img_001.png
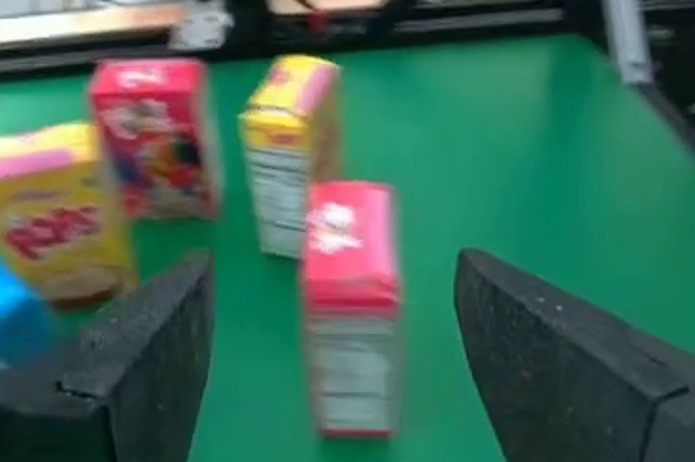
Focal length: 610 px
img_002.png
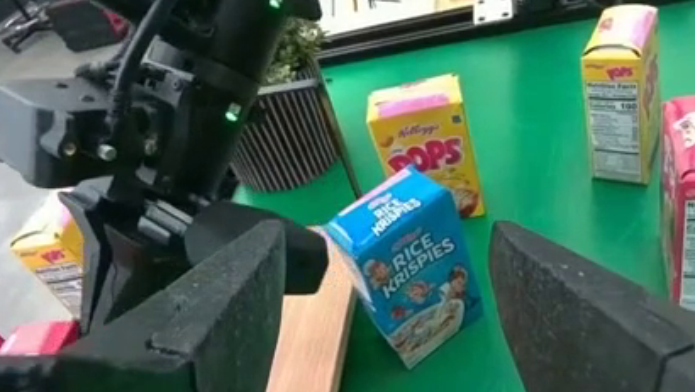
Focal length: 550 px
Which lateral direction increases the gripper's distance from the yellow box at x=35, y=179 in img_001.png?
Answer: right
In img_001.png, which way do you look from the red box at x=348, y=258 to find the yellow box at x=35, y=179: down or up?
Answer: up
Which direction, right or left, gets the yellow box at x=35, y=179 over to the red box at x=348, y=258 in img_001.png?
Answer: right
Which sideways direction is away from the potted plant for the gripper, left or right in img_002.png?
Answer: right
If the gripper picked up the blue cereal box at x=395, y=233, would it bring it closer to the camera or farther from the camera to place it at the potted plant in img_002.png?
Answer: farther
